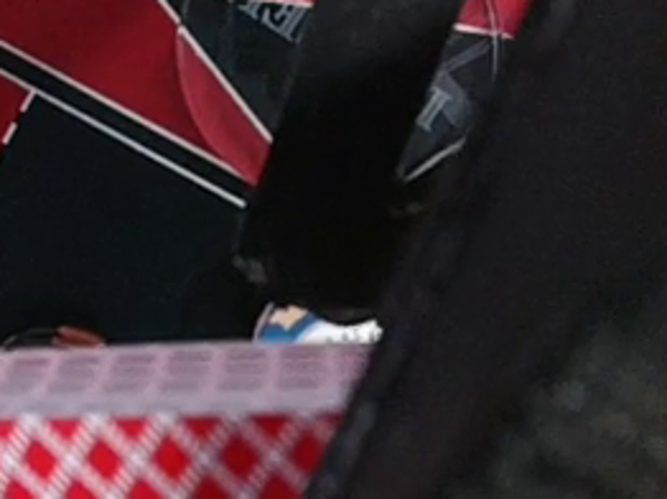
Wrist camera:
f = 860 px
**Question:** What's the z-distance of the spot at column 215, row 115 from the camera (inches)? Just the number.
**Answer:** 6.3

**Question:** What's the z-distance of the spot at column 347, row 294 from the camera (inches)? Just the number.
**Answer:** 3.4

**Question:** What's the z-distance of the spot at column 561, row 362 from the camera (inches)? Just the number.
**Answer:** 1.0

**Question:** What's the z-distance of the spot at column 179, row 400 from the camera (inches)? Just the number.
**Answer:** 1.9

